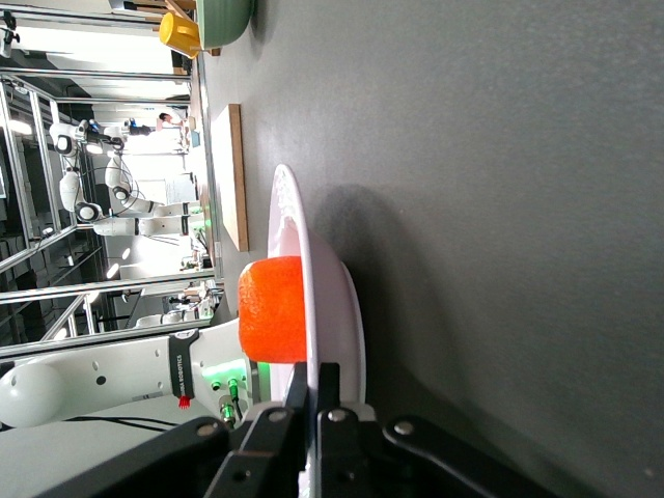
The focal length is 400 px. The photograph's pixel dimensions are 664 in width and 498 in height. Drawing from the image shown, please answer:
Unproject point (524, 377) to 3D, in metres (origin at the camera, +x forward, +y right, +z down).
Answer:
(0.114, 0.054, 0.036)

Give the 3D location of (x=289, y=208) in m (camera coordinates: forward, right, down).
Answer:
(0.243, -0.027, -0.026)

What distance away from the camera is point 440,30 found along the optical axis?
13.6cm

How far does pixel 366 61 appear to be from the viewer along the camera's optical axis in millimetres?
190

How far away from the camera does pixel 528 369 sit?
0.11m

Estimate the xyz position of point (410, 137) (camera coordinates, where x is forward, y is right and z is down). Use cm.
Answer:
(16.0, 3.0, -4.5)

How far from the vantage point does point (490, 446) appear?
131 mm

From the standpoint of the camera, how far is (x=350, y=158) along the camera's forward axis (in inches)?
8.63

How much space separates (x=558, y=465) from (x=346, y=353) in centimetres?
8.1

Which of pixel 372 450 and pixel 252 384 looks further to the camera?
pixel 252 384

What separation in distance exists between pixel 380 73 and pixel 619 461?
0.16 metres

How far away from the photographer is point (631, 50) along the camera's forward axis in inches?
3.14

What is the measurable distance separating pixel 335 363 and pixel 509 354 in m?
0.07

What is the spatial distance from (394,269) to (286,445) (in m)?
0.09

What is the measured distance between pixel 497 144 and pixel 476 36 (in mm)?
34

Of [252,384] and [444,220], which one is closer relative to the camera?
[444,220]

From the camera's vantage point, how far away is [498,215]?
11.8 centimetres

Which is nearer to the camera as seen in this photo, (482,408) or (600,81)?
(600,81)

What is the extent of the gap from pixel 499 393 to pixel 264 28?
1.321 ft

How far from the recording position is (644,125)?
0.258 feet

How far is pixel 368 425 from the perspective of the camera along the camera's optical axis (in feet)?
0.39

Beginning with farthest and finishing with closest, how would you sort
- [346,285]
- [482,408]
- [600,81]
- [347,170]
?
[347,170] > [346,285] > [482,408] > [600,81]

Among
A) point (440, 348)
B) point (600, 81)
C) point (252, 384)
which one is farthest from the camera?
point (252, 384)
